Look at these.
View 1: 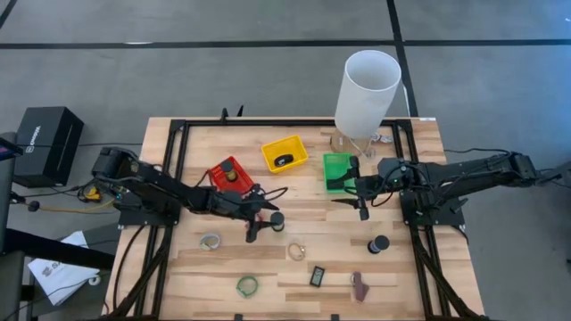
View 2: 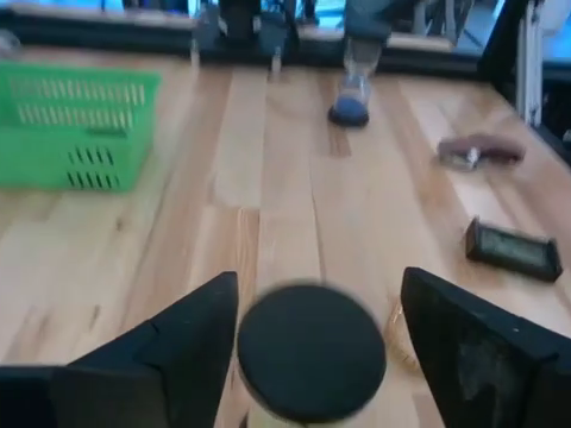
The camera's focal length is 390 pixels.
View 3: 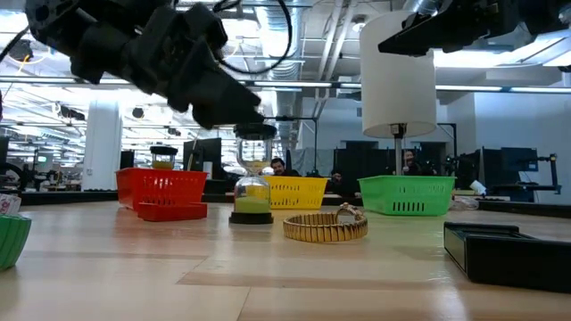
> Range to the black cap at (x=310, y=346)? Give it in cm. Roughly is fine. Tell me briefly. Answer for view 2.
Close to 12 centimetres.
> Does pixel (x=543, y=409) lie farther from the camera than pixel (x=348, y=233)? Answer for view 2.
No.
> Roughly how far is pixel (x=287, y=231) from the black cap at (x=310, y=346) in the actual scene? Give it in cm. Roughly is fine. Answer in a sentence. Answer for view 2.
I get 18 centimetres.
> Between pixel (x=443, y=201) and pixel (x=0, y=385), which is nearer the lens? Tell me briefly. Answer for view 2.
Closer: pixel (x=0, y=385)
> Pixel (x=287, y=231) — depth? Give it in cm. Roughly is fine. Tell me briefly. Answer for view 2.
Maybe 29 centimetres.
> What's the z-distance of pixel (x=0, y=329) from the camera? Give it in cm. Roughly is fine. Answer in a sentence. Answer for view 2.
That's 22 centimetres.
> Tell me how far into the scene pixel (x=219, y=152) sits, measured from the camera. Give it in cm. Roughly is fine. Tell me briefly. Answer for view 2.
36 centimetres.
